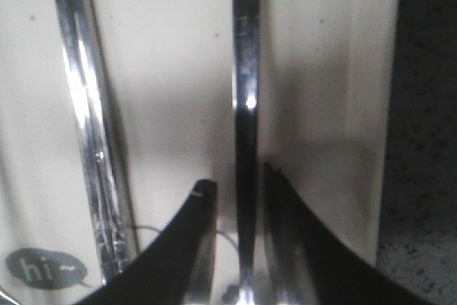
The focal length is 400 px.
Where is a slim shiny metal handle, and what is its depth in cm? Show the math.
Position in the image: (108, 195)
Edge pixels: (71, 96), (108, 90)
Span in pixels = √((108 − 71)² + (96 − 90)²) = 37 px
True span ≈ 1.2 cm
Depth = focal length × true span / span in pixels = 400 × 1.2 / 37 = 13.0 cm
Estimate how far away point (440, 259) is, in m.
0.127
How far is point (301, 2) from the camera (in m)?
0.108
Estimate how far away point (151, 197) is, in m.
0.134
